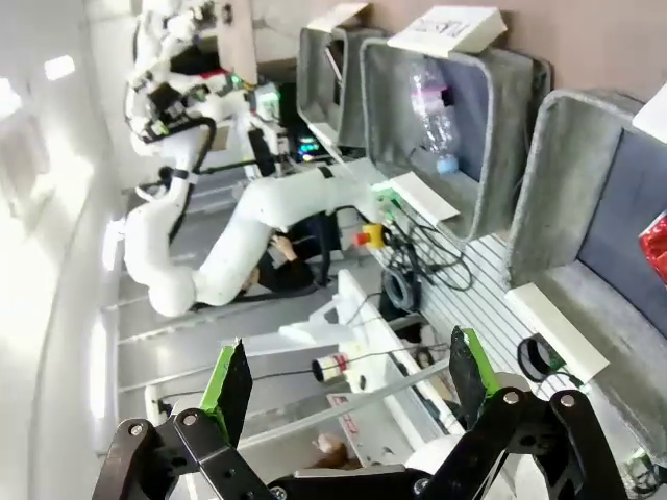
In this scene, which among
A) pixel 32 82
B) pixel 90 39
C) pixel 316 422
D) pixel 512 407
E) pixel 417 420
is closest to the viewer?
pixel 512 407

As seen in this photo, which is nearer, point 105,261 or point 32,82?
point 32,82

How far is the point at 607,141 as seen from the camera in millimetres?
288

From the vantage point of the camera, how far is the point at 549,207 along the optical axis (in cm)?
35.2

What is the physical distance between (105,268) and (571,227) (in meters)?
4.121

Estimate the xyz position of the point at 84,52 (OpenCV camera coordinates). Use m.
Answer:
(-3.076, -2.534, 3.510)

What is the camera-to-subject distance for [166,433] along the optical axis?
0.314 feet

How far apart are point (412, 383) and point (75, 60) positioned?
466.7 cm

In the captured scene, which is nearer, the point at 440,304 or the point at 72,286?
the point at 440,304

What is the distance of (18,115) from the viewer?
2.111 meters

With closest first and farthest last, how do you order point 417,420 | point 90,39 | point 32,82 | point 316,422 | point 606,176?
point 606,176 → point 316,422 → point 417,420 → point 32,82 → point 90,39

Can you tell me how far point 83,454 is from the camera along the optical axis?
81.83 inches

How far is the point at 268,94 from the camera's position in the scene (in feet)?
5.924

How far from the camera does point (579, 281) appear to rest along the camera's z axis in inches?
14.26

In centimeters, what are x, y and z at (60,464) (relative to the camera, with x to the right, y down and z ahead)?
(-179.1, 136.3, 176.7)

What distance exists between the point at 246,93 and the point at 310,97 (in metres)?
1.140

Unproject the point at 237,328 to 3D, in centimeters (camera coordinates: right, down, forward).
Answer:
(-89.4, 66.7, 343.1)

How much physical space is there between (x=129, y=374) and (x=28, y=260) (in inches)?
53.81

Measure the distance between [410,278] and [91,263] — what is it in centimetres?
336.3

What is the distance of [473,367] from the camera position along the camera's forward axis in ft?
0.381

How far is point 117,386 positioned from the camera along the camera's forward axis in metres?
2.867

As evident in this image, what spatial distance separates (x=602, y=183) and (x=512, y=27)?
213 mm

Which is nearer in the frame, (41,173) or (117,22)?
(41,173)
